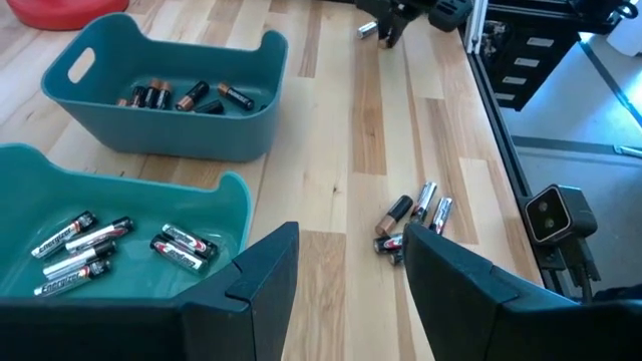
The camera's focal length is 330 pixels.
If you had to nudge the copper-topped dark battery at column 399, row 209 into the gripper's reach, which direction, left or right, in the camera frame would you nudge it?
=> Left.
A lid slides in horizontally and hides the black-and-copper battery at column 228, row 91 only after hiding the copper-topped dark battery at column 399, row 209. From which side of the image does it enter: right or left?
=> Right.
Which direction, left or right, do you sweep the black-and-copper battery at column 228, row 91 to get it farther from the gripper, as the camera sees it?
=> Left.
